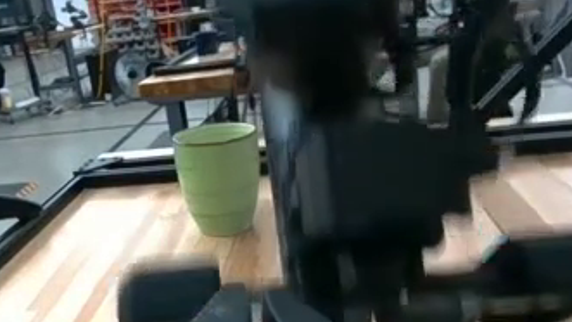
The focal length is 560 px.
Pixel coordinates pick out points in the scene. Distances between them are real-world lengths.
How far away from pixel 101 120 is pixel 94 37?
796 mm

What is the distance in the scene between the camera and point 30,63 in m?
4.73

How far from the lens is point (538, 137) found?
2.387 ft

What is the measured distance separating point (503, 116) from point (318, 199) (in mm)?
666

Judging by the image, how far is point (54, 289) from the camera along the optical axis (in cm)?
49.8

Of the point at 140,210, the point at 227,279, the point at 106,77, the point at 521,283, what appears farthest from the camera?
the point at 106,77

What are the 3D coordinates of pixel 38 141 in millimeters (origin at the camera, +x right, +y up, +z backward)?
(-1877, 159, -4084)

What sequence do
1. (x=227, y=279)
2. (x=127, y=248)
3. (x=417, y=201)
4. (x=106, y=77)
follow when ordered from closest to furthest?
(x=417, y=201) < (x=227, y=279) < (x=127, y=248) < (x=106, y=77)

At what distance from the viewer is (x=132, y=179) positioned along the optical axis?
76.9cm

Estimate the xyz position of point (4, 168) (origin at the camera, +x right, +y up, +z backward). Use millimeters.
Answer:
(-1848, -42, -3479)

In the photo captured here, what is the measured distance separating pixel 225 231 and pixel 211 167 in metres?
0.07

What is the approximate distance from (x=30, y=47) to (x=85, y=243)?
4.74 m

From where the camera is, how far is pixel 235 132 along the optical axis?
60.8 cm

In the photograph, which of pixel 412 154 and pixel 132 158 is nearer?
pixel 412 154

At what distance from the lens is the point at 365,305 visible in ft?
0.64

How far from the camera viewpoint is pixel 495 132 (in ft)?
2.47

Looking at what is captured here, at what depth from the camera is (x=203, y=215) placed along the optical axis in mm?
580

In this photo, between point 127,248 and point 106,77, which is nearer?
point 127,248

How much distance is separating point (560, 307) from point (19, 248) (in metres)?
0.56

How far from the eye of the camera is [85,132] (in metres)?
4.13

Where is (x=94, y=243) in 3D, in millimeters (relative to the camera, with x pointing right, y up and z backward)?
(-211, -90, -591)

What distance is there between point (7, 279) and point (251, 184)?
268mm

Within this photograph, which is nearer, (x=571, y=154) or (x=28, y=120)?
(x=571, y=154)
